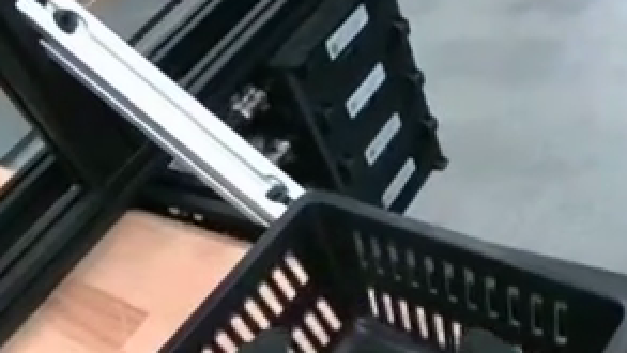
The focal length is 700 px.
Depth reading at the spot at (495, 264), in cm? Round it. Reply in plain English. Somewhere near 18 centimeters.
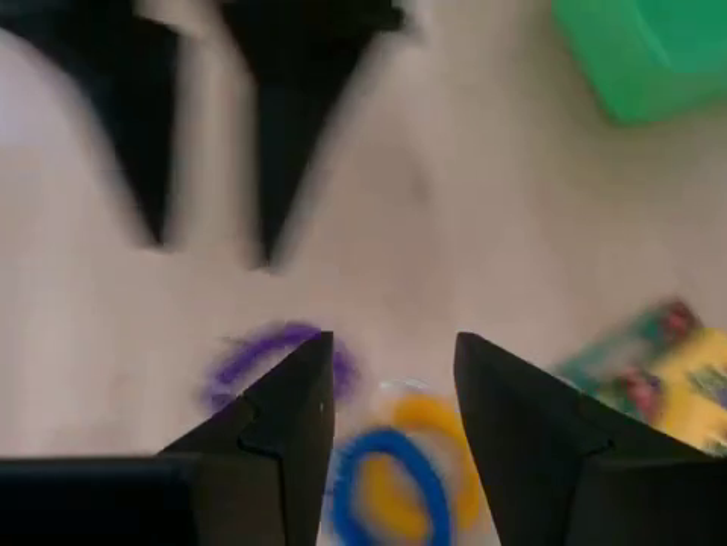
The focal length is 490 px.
Depth reading at the spot at (73, 40), in cm? Round it. Reply in plain English. Somewhere near 16 centimeters.
